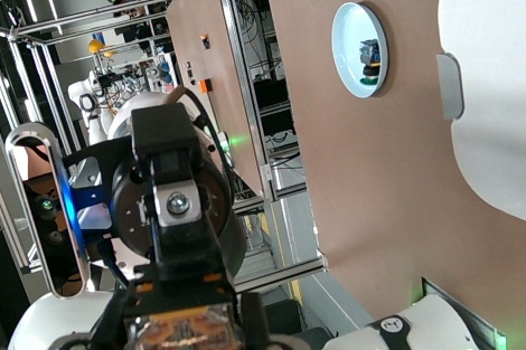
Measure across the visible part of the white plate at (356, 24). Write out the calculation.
True span ≈ 18.3 cm
Edges: (354, 3), (365, 97)
Span in pixels = sqrt((365 - 354)^2 + (97 - 3)^2) = 95 px
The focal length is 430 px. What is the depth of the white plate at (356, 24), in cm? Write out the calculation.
Distance from the camera = focal length * true span / span in pixels = 430 * 18.3 / 95 = 82.8 cm
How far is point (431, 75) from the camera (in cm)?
67.6
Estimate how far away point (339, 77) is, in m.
0.986
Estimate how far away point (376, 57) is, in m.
0.794
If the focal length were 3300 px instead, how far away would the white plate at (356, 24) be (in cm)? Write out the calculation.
Distance from the camera = focal length * true span / span in pixels = 3300 * 18.3 / 95 = 635.7 cm
